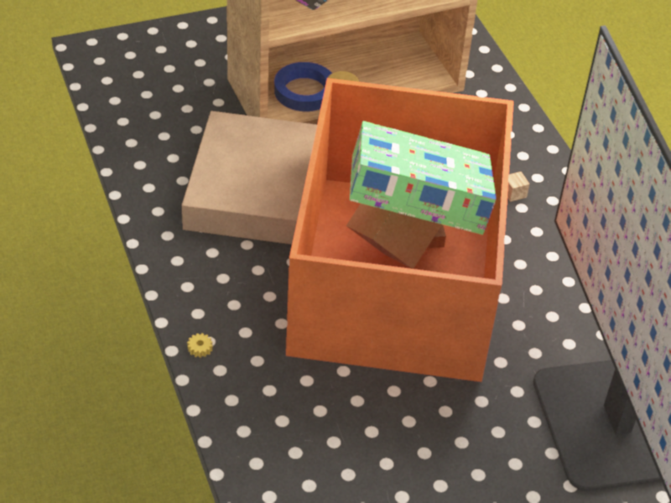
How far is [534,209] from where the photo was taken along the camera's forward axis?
233.6 centimetres

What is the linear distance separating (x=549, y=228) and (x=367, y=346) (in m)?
0.44

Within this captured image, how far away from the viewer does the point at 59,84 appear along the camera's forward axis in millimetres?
3697

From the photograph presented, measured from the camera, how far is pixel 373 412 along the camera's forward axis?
6.647 ft

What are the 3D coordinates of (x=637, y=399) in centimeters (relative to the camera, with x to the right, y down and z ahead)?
(41.4, 20.3, 188.1)

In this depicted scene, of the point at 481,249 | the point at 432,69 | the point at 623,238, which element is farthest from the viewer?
the point at 432,69

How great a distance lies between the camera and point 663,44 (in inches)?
155.34

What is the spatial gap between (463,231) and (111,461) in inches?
40.25

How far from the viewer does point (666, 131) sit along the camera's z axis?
368.8 cm

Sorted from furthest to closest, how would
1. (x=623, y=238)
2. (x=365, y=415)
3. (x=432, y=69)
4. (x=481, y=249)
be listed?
(x=432, y=69), (x=481, y=249), (x=365, y=415), (x=623, y=238)

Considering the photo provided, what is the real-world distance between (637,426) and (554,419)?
0.12 meters

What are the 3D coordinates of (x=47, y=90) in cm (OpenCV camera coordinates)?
(-77.3, -43.1, 367.6)

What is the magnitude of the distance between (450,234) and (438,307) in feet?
1.10

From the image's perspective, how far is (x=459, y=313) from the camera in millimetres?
1970

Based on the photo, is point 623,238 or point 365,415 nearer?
point 623,238

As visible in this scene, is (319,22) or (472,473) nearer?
(472,473)

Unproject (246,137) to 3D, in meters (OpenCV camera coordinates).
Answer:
(-0.152, -0.194, 2.338)

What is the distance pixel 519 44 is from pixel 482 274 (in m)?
1.83

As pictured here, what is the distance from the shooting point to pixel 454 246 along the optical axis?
226.3 centimetres

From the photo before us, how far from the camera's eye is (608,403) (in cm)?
202.2

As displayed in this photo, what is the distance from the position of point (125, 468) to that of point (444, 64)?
1.07 meters

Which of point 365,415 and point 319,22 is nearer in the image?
point 365,415

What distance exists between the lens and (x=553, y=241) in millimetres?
2285
